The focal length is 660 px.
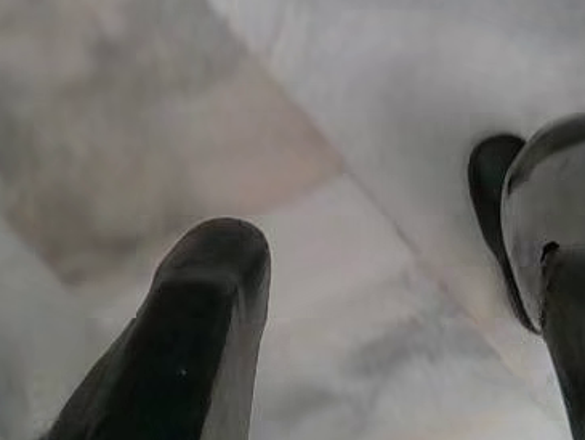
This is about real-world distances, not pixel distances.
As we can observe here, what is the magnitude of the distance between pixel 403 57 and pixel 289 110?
0.119 metres

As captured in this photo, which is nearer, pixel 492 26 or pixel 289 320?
pixel 492 26

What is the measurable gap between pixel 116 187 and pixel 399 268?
29.5cm

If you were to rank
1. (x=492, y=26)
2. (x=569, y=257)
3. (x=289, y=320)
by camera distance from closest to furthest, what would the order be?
(x=569, y=257)
(x=492, y=26)
(x=289, y=320)

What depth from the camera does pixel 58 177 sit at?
26.72 inches

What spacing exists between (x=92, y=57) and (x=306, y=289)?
0.310 meters

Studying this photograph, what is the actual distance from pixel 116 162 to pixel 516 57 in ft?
1.317

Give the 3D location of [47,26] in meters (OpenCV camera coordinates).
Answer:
(-0.237, -0.188, 0.646)

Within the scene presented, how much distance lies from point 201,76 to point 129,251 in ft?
0.637

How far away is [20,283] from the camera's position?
2.352 feet

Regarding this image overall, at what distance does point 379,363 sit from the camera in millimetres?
671

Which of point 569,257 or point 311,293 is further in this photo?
point 311,293

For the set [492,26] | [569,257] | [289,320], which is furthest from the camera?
[289,320]

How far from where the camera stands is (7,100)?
2.196 feet

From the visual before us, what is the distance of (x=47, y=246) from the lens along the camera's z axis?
0.700 metres

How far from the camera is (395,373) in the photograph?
2.201 ft

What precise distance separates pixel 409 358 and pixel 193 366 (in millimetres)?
626

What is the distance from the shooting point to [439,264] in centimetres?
63.6

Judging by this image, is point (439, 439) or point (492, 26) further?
point (439, 439)

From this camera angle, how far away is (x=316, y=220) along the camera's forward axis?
646 millimetres

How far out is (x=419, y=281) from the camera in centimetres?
64.3

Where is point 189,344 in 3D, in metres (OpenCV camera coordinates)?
(-0.010, 0.012, 0.068)

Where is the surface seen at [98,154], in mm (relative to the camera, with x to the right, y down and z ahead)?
(-192, -65, 666)
